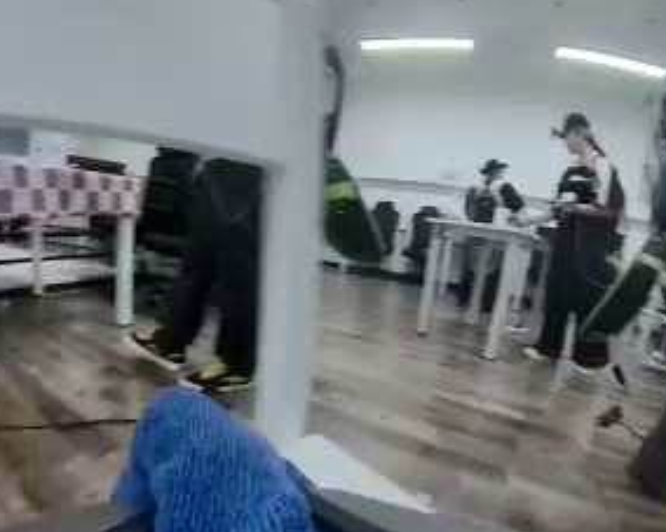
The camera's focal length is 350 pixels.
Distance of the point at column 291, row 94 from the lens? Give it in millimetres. Along the camera's viewing axis, the point at column 291, row 94 is 202 mm out.
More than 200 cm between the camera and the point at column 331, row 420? no
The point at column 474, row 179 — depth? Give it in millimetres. The point at column 474, row 179 appears at a camera distance of 5174 mm.
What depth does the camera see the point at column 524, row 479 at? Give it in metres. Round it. The camera is separated from the point at column 524, row 479 by 0.93 m.
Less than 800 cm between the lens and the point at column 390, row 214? yes
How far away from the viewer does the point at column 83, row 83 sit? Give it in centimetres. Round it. The point at column 83, row 83 has a depth from the camera of 11 cm.
